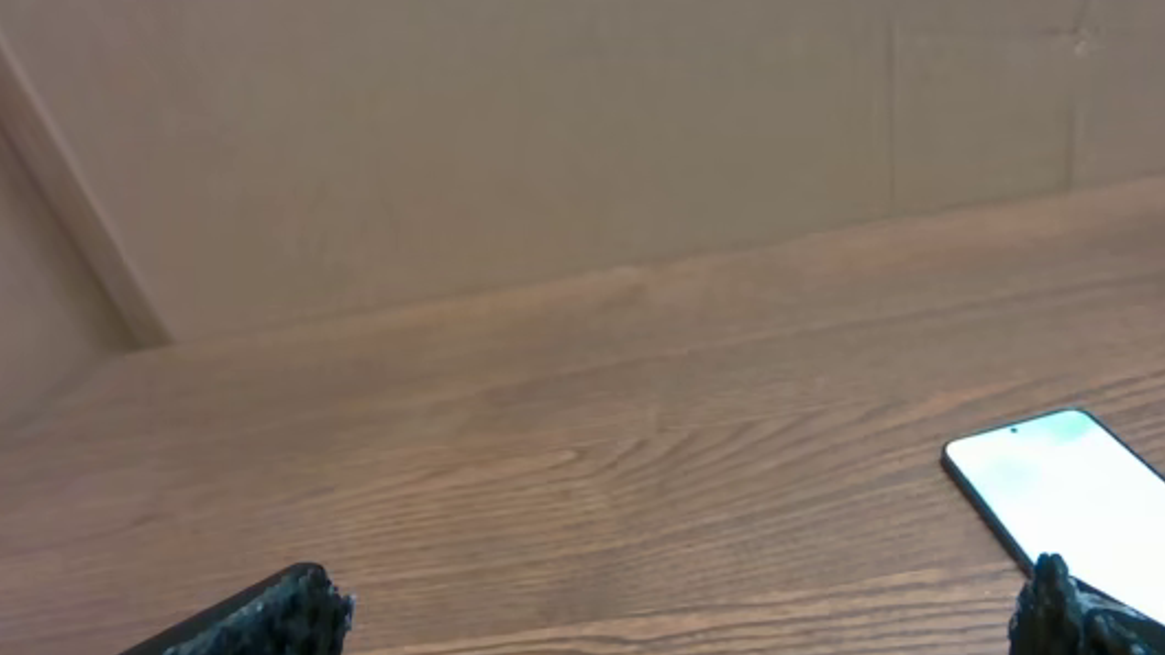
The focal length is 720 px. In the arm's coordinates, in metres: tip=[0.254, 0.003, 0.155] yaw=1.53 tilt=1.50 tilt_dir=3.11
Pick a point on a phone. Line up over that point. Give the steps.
Phone: at (1069, 495)
Spot straight below the gripper: below the picture
Gap right in the picture ≈ 0.140 m
Gap up in the picture ≈ 0.165 m
Picture right, in the arm's axes = (cos(yaw), sin(yaw)) = (cos(1.53), sin(1.53)) = (0.041, 0.999)
Picture up, in the arm's axes = (-sin(yaw), cos(yaw)) = (-0.999, 0.041)
Move = gap right × picture right + gap up × picture up = 0.140 × (0.041, 0.999) + 0.165 × (-0.999, 0.041) = (-0.159, 0.147) m
Goal = tip + move = (0.254, 0.003) + (-0.159, 0.147) = (0.095, 0.150) m
Distance to move = √((-0.159)² + 0.147²) = 0.217 m
Lined up before moving (within 0.02 m)? 0.217 ≥ 0.02, so no
